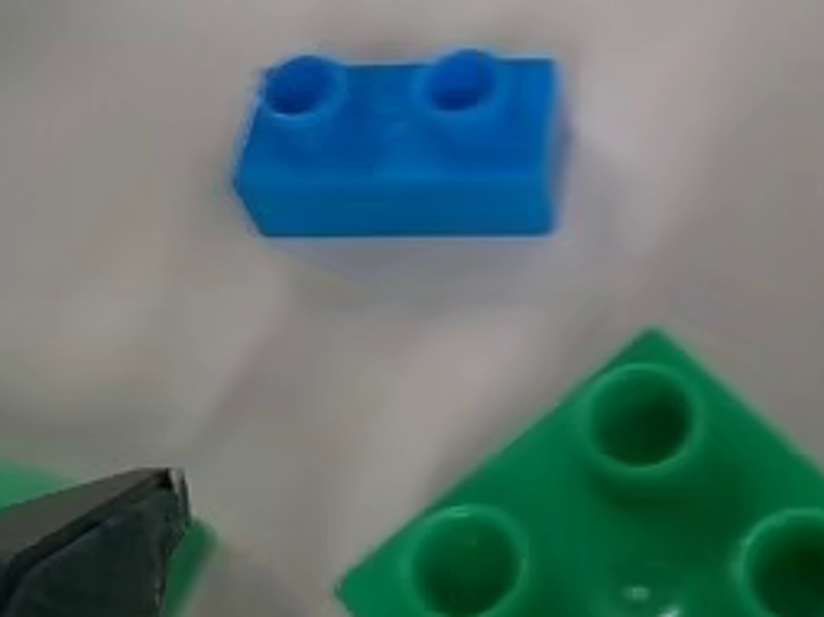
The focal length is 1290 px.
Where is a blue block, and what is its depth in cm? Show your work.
Pixel: (446, 144)
Endpoints: (241, 142), (562, 142)
Span in the image = 562 - 241 = 321 px
Real span ≈ 3.1 cm
Distance = focal length · real span / span in the image = 1290 · 3.1 / 321 = 12.5 cm
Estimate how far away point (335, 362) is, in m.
0.121
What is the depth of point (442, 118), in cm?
11.8
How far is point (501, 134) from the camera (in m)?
0.121
